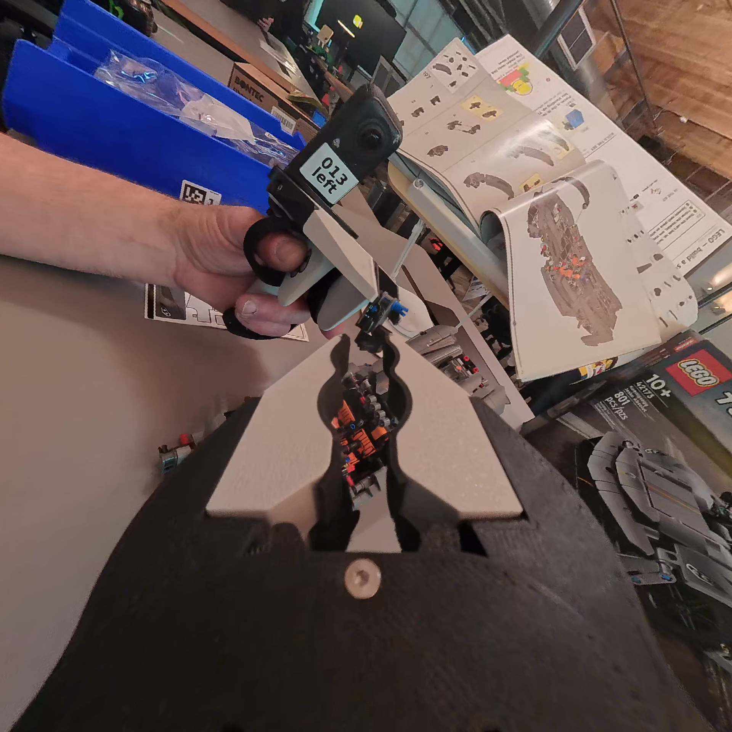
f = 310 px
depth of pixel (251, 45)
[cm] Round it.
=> 143 cm
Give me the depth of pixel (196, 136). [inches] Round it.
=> 12 in
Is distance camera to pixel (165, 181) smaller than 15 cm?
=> no
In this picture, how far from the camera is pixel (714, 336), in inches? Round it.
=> 170 in
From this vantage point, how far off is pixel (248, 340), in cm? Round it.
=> 32 cm
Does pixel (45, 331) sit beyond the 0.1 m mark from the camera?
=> yes
